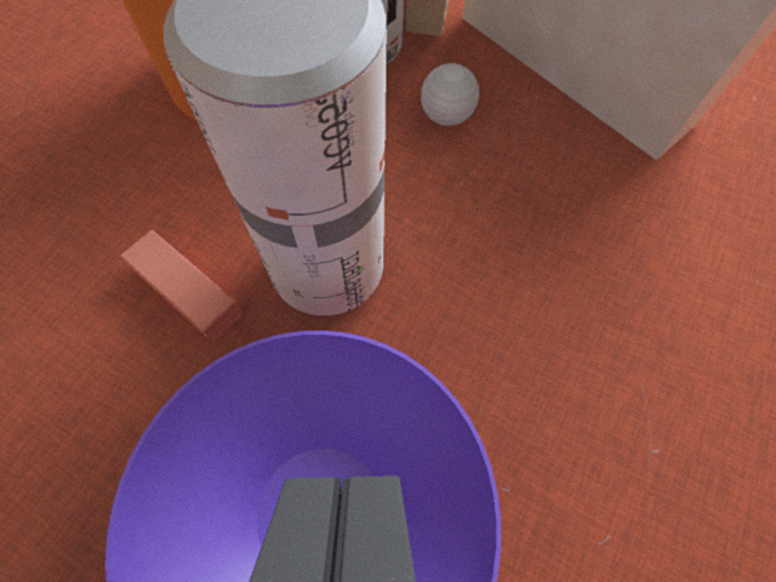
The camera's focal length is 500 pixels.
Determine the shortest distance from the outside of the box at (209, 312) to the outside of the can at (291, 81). 18 mm
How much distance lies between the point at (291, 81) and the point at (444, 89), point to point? 161 mm
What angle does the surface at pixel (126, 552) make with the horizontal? 61 deg
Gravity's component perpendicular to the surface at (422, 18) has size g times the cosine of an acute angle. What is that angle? 90 deg
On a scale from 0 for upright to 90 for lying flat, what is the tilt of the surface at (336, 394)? 44 deg
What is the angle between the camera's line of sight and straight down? 24 deg
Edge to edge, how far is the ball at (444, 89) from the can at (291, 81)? 72 mm
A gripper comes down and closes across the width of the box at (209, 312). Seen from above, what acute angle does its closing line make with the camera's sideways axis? 52 deg
